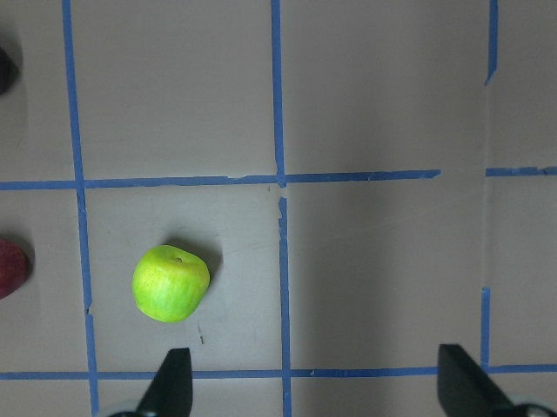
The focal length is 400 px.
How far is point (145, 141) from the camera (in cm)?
46.9
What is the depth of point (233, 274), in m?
0.48
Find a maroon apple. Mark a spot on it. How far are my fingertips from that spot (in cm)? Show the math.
Where the fingertips would meet: at (312, 354), depth: about 16.0 cm
Maroon apple: at (14, 271), depth: about 45.6 cm
Forward = object depth - fingertip depth = 45.6 - 16.0 = 29.6 cm
Right of the fingertips: about -31.5 cm
Down from the fingertips: about 1.2 cm
Distance = sqrt(forward^2 + right^2 + down^2) = sqrt(29.6^2 + (-31.5)^2 + 1.2^2) = 43.2 cm
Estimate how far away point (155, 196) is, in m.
0.48
